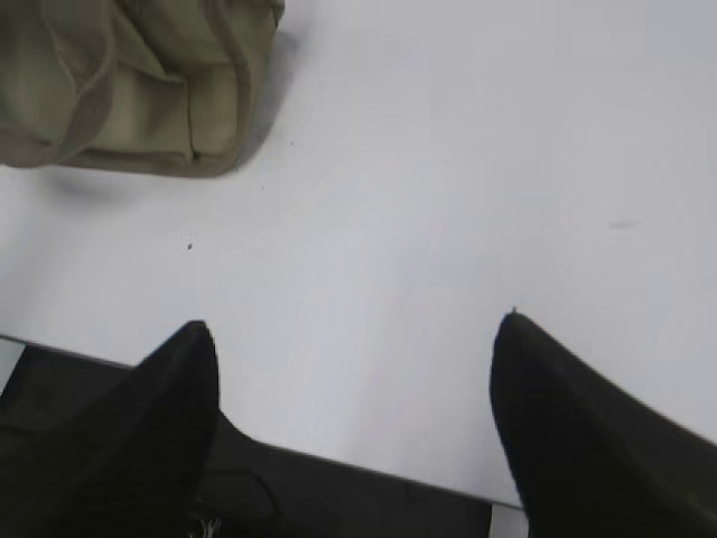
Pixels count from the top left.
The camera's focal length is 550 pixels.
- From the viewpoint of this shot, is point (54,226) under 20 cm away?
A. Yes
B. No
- B. No
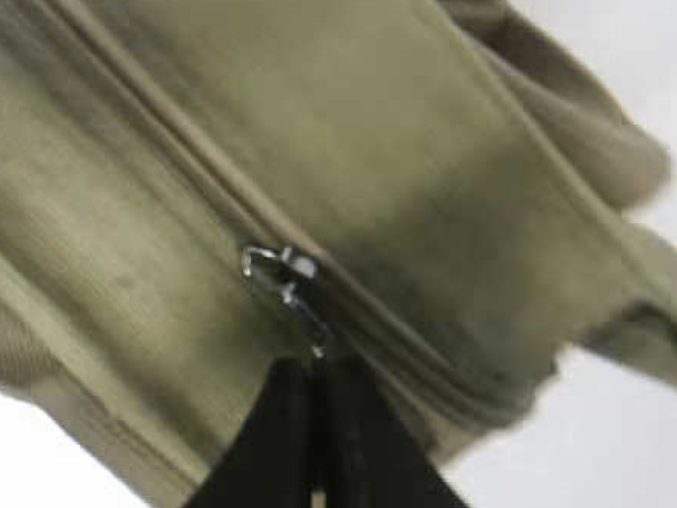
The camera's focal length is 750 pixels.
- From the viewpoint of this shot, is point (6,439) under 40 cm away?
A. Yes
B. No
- A. Yes
